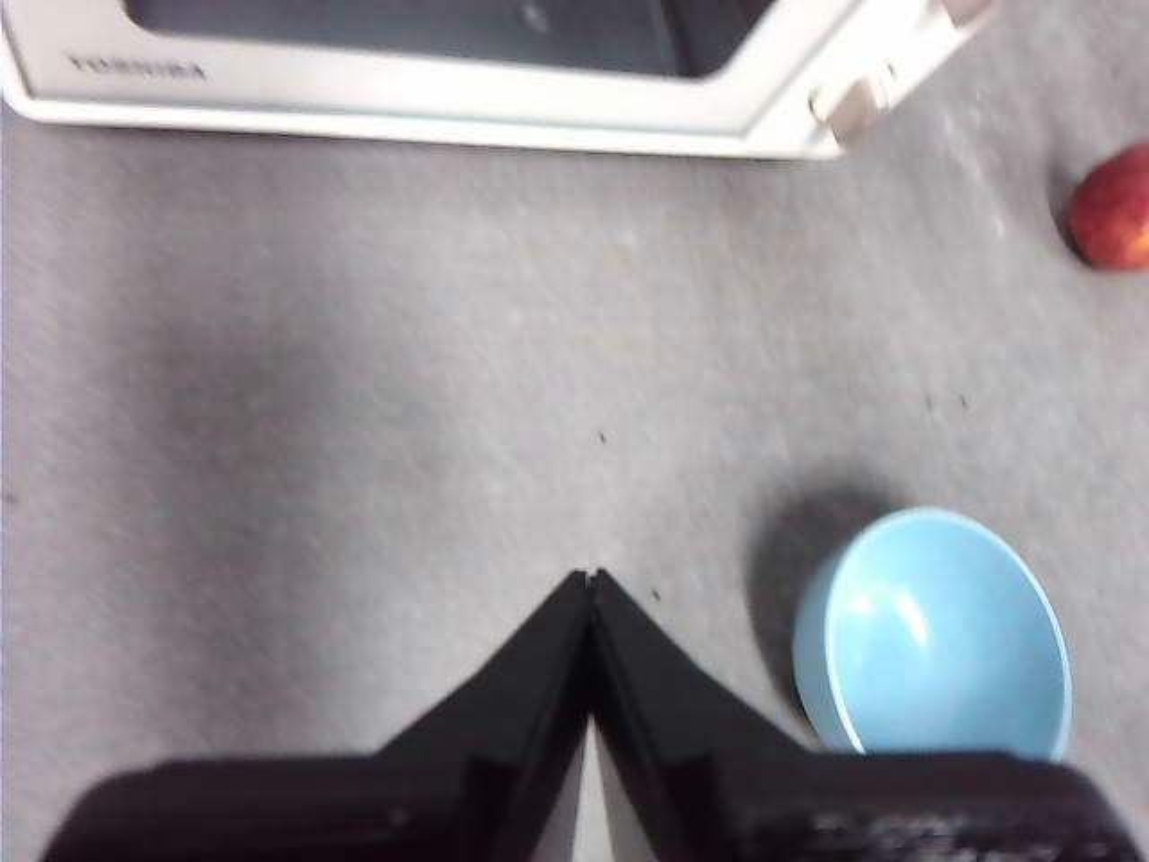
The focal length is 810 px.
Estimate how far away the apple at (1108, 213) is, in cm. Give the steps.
Real span ≈ 6.7 cm
Edges: (1108, 160), (1108, 268)
Span in the image = 268 - 160 = 108 px
Distance = focal length · real span / span in the image = 810 · 6.7 / 108 = 50.2 cm
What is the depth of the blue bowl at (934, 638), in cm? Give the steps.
Real span ≈ 11.8 cm
Edges: (794, 624), (1062, 637)
Span in the image = √((1062 - 794)² + (637 - 624)²) = 268 px
Distance = focal length · real span / span in the image = 810 · 11.8 / 268 = 35.7 cm
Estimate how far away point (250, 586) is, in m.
0.294
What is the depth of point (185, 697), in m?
0.276
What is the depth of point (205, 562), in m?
0.290
